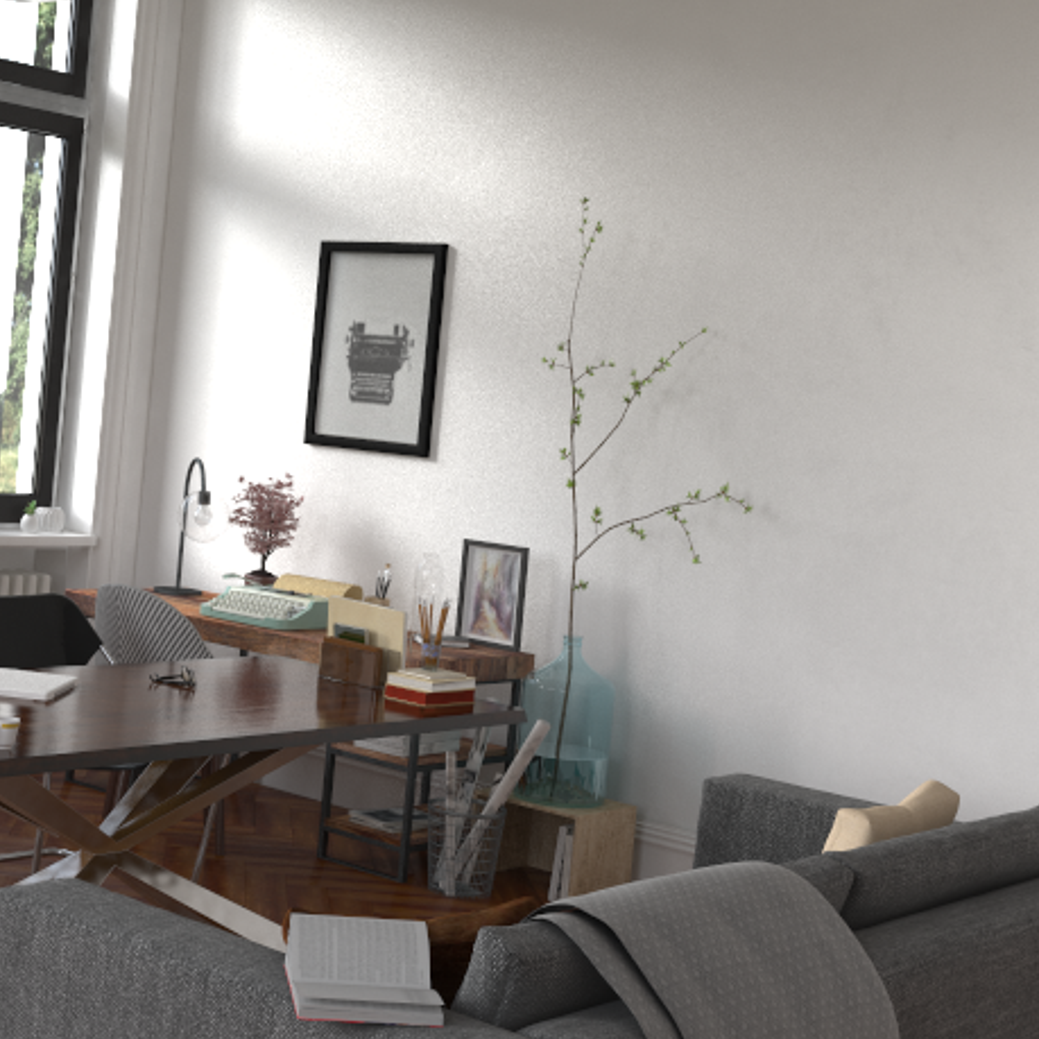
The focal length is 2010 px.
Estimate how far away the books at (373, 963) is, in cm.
320.2
